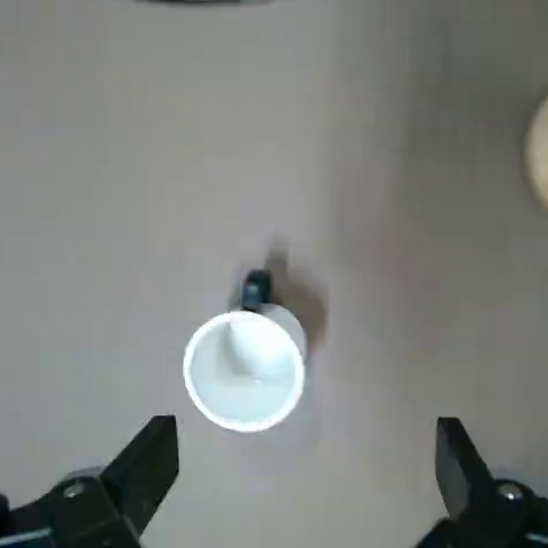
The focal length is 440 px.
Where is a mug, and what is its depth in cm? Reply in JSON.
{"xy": [243, 372], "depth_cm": 43.4}
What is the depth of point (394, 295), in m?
0.421
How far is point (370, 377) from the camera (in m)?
0.430
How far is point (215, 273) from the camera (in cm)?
42.3
